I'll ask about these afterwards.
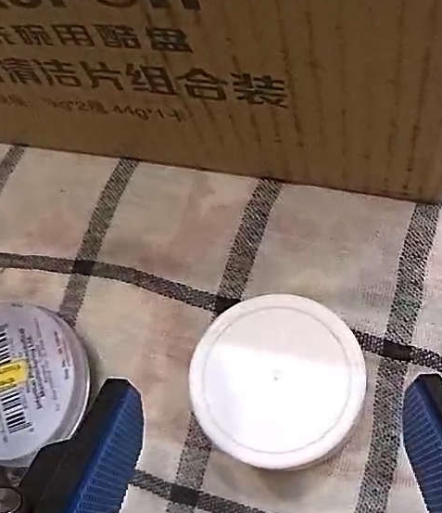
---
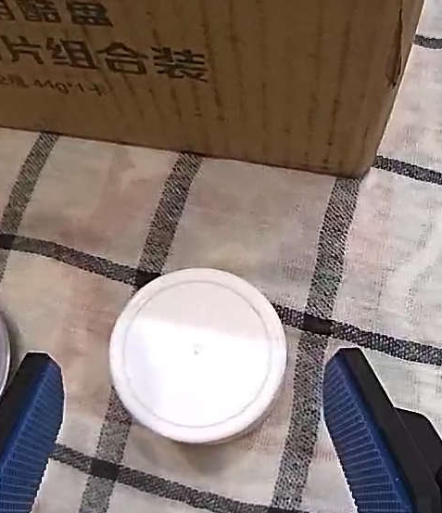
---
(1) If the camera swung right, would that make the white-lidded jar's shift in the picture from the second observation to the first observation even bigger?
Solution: no
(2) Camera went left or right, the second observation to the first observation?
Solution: left
